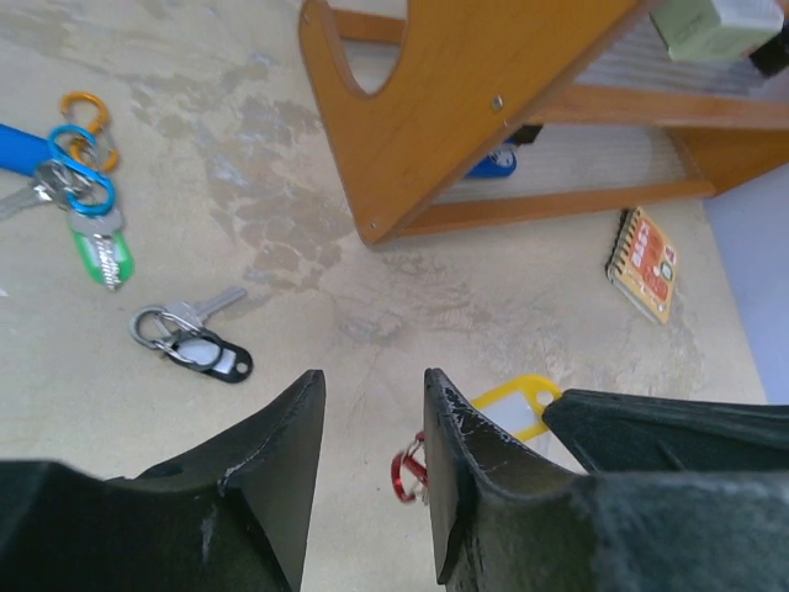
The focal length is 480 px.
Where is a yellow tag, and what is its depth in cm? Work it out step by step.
Position in the image: (511, 406)
Edge pixels: (509, 383), (534, 436)
Size in pixels = √((534 − 509)² + (436 − 383)²) = 59 px
Real size ≈ 2.1 cm
Distance = focal length × real size / size in pixels = 480 × 2.1 / 59 = 17.1 cm
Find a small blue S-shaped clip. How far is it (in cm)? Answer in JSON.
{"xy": [58, 154], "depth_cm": 25.4}
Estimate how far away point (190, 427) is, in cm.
25.6
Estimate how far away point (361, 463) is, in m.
0.295
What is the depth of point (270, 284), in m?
0.302
